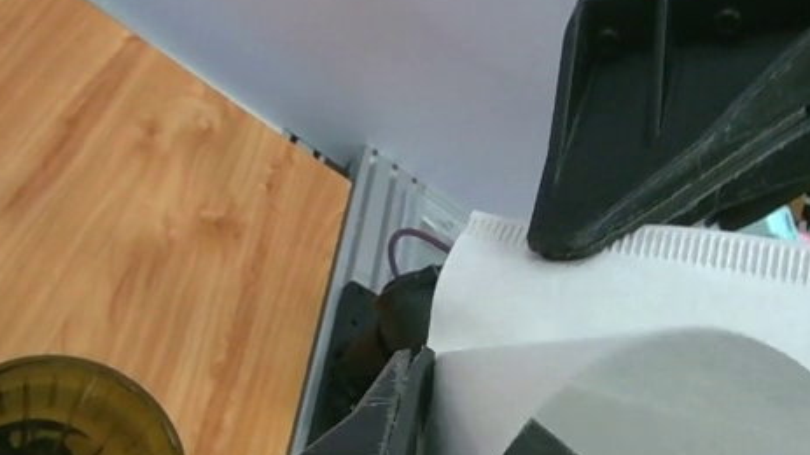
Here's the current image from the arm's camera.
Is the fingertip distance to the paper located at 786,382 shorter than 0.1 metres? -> Yes
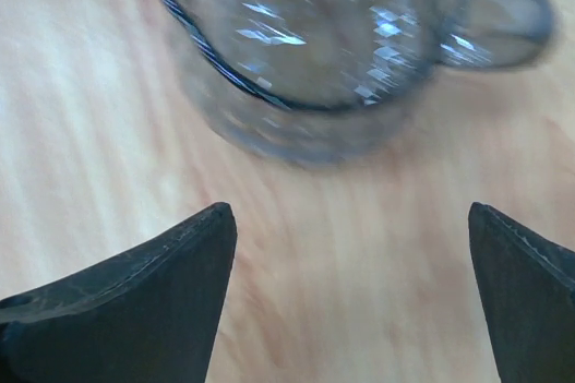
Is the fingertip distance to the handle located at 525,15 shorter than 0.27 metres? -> Yes
